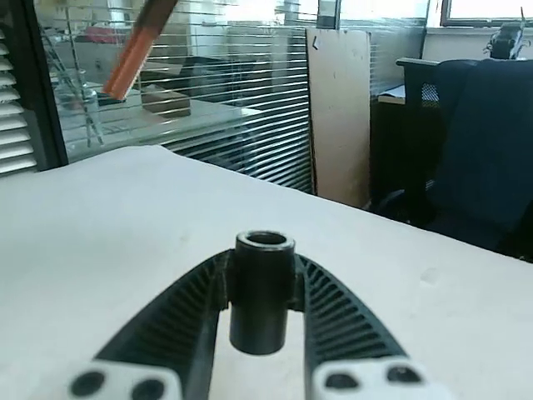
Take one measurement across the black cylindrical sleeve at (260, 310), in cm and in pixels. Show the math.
Physical span ≈ 4.3 cm
Endpoints: (259, 354), (262, 230)
Apparent span = √((262 − 259)² + (354 − 230)²) = 124 px
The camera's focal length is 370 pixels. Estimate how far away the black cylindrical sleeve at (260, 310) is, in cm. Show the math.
Distance from the camera = focal length × physical span ÷ apparent span = 370 × 4.3 ÷ 124 = 12.8 cm
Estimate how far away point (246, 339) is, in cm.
12.8
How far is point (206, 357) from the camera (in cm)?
9.2
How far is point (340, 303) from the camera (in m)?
0.10
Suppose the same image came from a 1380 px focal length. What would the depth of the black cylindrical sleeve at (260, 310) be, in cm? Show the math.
Distance from the camera = focal length × physical span ÷ apparent span = 1380 × 4.3 ÷ 124 = 47.9 cm
